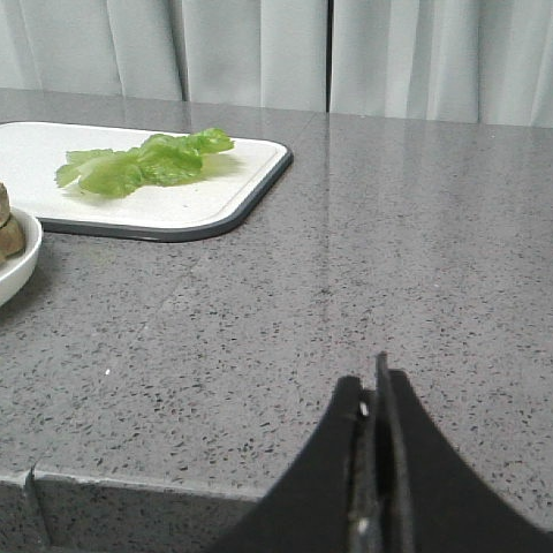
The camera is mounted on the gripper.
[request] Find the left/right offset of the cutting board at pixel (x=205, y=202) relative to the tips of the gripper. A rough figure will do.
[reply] Left 5 in.
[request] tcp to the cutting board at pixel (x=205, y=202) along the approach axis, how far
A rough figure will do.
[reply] ~12 in.
